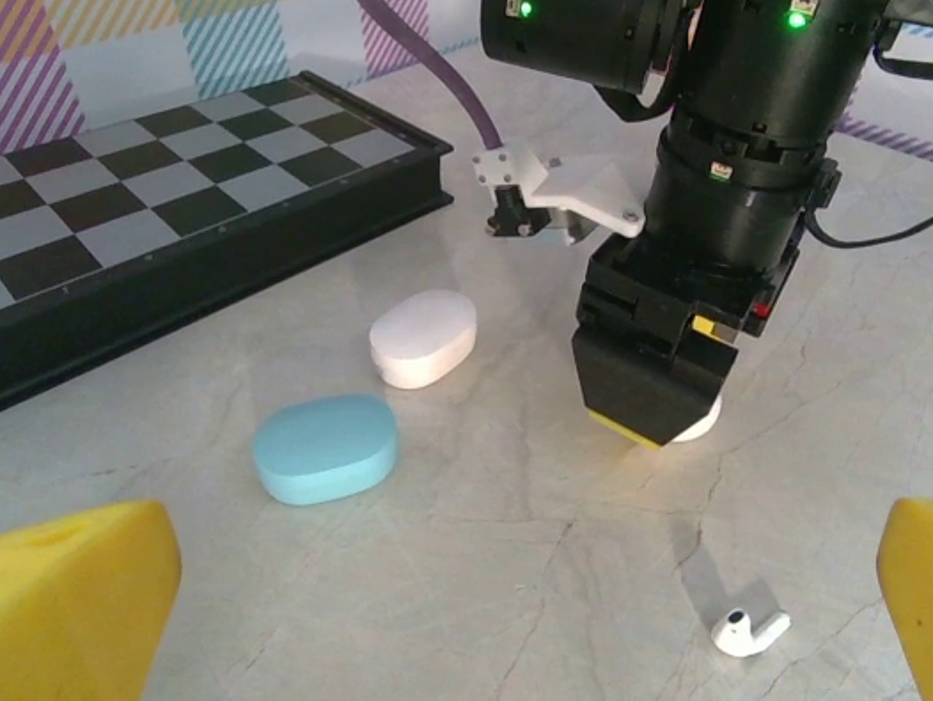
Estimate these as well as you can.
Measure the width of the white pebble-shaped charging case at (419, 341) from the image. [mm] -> 57 mm
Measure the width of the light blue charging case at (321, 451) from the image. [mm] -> 56 mm
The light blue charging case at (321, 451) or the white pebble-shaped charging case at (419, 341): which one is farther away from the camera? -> the white pebble-shaped charging case
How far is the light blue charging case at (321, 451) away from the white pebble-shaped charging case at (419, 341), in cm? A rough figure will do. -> 7 cm
